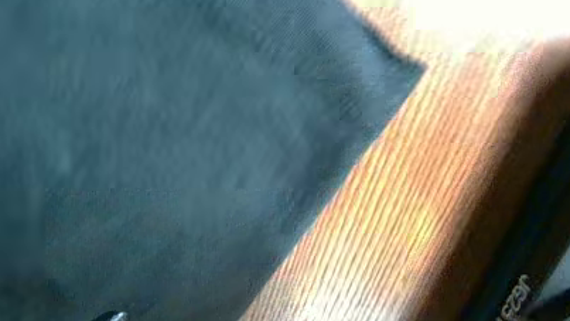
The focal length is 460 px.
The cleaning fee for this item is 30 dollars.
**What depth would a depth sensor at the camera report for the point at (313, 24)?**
About 12.1 centimeters.

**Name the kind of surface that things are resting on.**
A wood-grain surface

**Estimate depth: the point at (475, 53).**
About 13.1 centimeters.

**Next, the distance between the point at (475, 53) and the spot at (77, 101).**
About 11.1 centimeters.

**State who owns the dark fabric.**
Can't tell from the photo

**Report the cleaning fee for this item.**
The cleaning fee is 30 dollars.

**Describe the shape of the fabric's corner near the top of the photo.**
Pointed, roughly a right angle

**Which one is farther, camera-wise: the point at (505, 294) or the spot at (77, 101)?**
The point at (505, 294).

